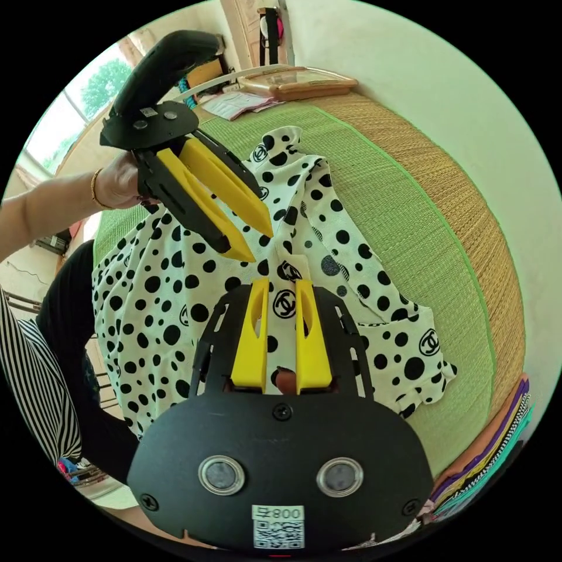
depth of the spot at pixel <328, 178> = 20 centimetres.
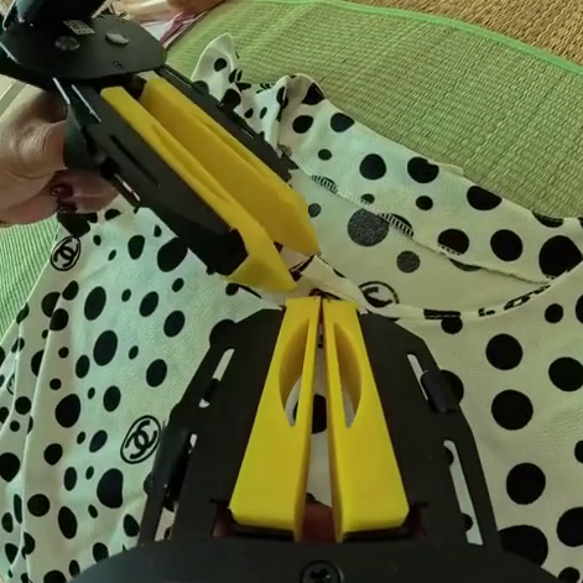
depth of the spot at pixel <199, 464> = 7 centimetres.
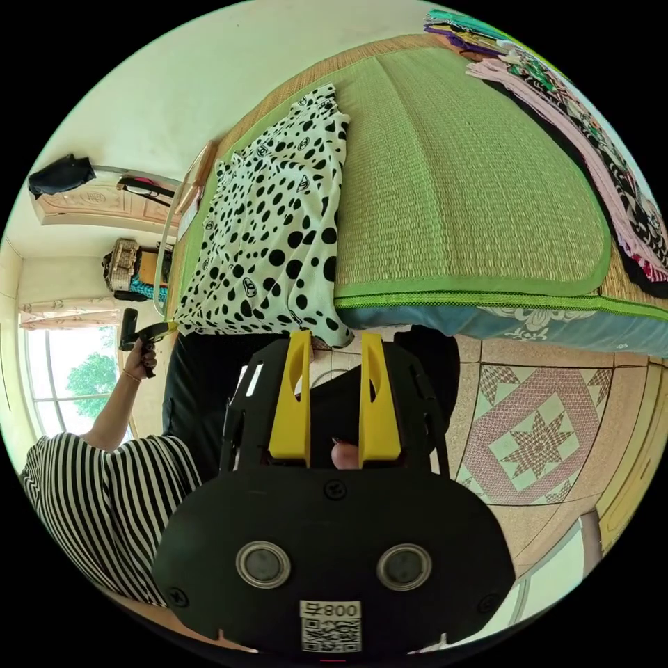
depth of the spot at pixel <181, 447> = 25 centimetres.
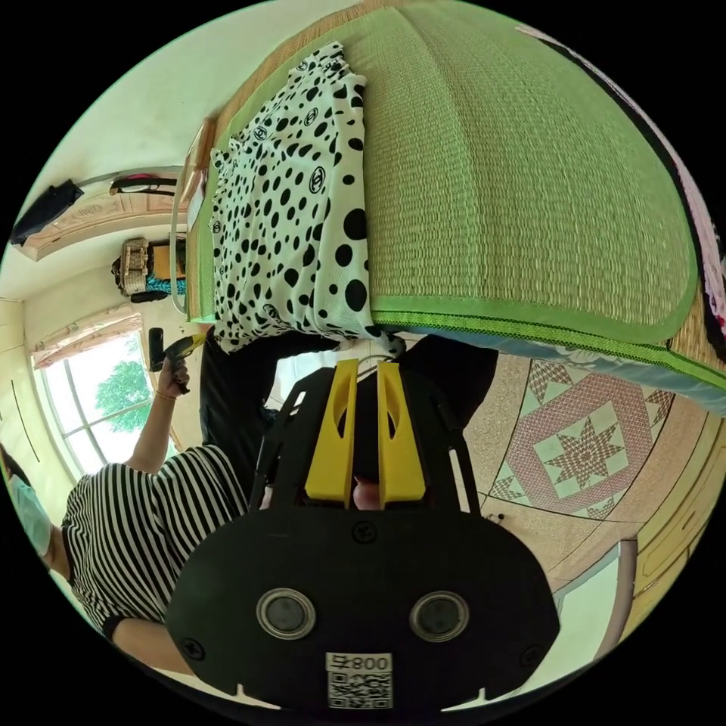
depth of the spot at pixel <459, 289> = 13 centimetres.
